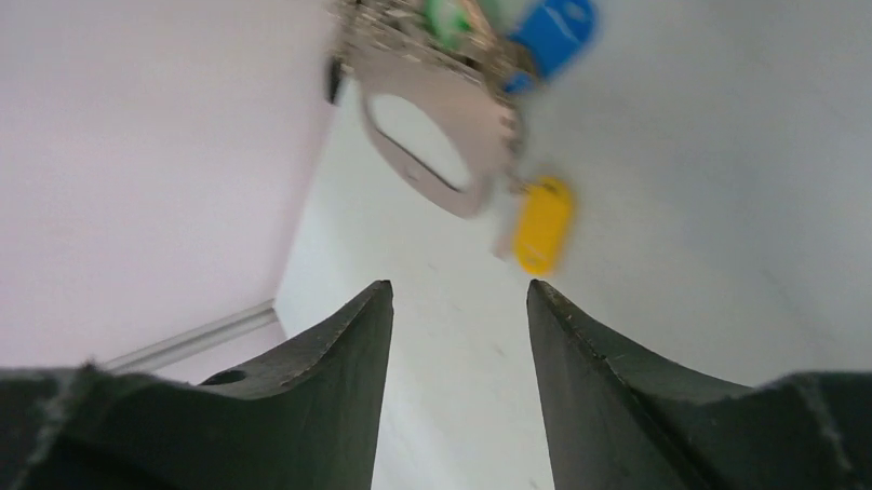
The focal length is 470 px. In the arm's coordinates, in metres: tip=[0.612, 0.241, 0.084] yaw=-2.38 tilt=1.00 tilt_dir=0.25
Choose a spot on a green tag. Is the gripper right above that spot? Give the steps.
Green tag: pixel (443, 9)
Spot straight below the gripper: (588, 239)
Error right in the image: about -0.083 m
Error up in the image: about 0.082 m
Image right, in the arm's axes = (cos(yaw), sin(yaw)) = (cos(-2.38), sin(-2.38)) = (-0.724, -0.690)
Image up, in the arm's axes = (-sin(yaw), cos(yaw)) = (0.690, -0.724)
Move = error right * image right + error up * image up = -0.083 * (-0.724, -0.690) + 0.082 * (0.690, -0.724) = (0.117, -0.002) m
New position = tip + move = (0.612, 0.241) + (0.117, -0.002) = (0.729, 0.239) m
Distance to move = sqrt(0.117^2 + (-0.002)^2) = 0.117 m
Lined up (within 0.02 m)? 0.117 >= 0.02, so no
